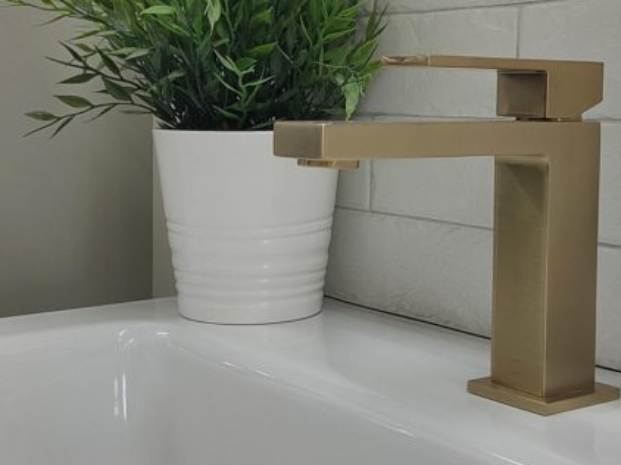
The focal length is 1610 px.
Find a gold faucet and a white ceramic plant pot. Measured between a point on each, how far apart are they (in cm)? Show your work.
Gold faucet: at (521, 214), depth ~ 76.5 cm
White ceramic plant pot: at (243, 227), depth ~ 92.1 cm
Difference in the image plane ~ 14.3 cm
Depth difference = 92.1 - 76.5 = 15.6 cm
Total distance = sqrt(difference in the image plane**2 + depth difference**2) = sqrt(14.3**2 + 15.6**2) = 21.2 cm
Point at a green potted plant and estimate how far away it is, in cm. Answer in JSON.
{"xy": [221, 62], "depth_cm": 90.9}
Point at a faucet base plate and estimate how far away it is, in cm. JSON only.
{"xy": [537, 402], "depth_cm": 74.8}
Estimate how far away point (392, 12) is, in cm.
96.8
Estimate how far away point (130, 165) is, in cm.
124.9
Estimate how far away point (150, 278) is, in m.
1.258
